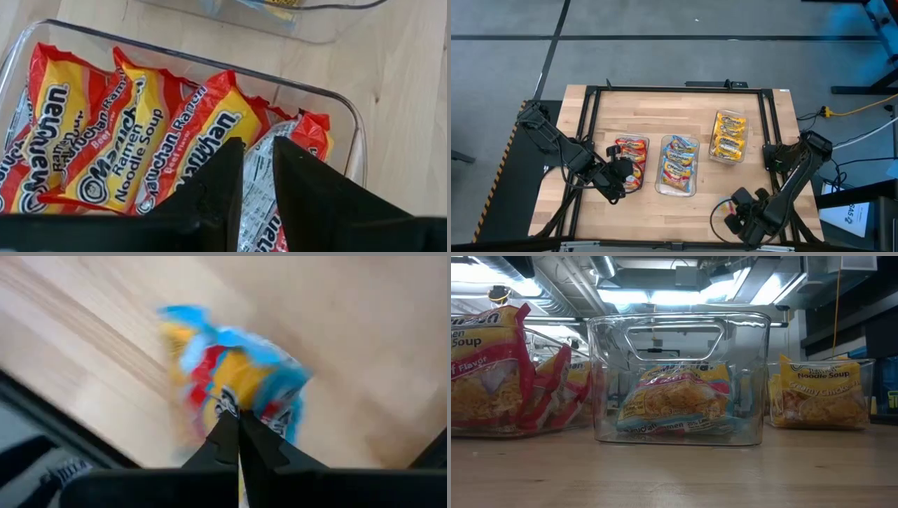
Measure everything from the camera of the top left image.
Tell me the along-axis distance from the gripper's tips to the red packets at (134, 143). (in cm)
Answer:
10.0 cm
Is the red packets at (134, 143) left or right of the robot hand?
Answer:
left
